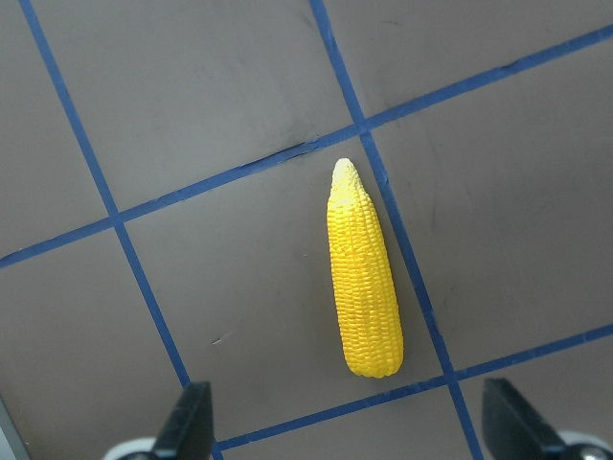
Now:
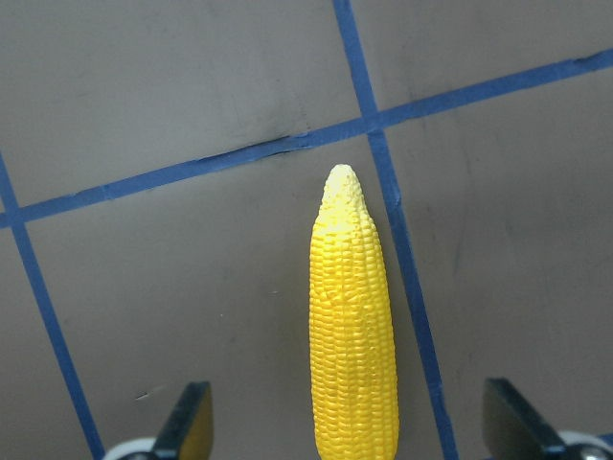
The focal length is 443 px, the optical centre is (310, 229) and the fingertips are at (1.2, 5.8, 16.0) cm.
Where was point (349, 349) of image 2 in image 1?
[360, 284]
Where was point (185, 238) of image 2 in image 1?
[237, 222]
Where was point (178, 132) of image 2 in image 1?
[226, 148]
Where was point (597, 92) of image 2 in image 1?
[520, 88]
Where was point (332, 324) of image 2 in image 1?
[347, 268]
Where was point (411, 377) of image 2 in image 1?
[410, 308]
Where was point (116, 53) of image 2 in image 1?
[178, 97]
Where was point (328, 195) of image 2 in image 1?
[335, 181]
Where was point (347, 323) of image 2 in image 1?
[357, 266]
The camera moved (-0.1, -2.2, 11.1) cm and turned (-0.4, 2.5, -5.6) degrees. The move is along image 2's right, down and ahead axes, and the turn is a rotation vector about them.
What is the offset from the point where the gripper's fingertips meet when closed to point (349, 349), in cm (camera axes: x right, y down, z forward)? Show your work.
Same point in image 1: (360, 284)
Lens distortion: small
With the camera's turn undone = (360, 284) rotated by (0.4, -2.5, 5.6) degrees = (335, 284)
Parallax in y = 284 - 349 = -65 px
Pixels from centre = 284 - 229 = 55 px
Depth = (focal length * move down - pixels from centre * move ahead) / parallax = (443 * (-2.2) - 55 * 11.1) / (-65) = (-974.6 - 610.5) / (-65) = -1585.1 / (-65) = 24.4 cm
Right of the camera = (x - centre x) * depth / focal length = (349 - 310) * 24.4 / 443 = 2.1 cm
Down from the camera = (y - centre y) * depth / focal length = (349 - 229) * 24.4 / 443 = 6.6 cm
From the fingertips = (right, down, depth) - fingertips = (2.1, 6.6, 24.4) - (1.2, 5.8, 16.0) = (0.9, 0.8, 8.4) cm
Would the fingertips close on that exact spot? no
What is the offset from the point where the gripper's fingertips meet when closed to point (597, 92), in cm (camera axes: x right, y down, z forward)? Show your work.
Same point in image 1: (520, 88)
Lens distortion: small
With the camera's turn undone = (520, 88) rotated by (0.4, -2.5, 5.6) degrees = (510, 107)
Parallax in x = 510 - 597 = -87 px
Pixels from centre = 510 - 310 = 200 px
Depth = (focal length * move right - pixels from centre * move ahead) / parallax = (443 * (-0.1) - 200 * 11.1) / (-87) = (-44.3 - 2220) / (-87) = -2264.3 / (-87) = 26.0 cm
Right of the camera = (x - centre x) * depth / focal length = (597 - 310) * 26.0 / 443 = 16.8 cm
Down from the camera = (y - centre y) * depth / focal length = (92 - 229) * 26.0 / 443 = -8.0 cm
From the fingertips = (right, down, depth) - fingertips = (16.8, -8.0, 26.0) - (1.2, 5.8, 16.0) = (15.6, -13.8, 10.0) cm
Would the fingertips close on that exact spot? no
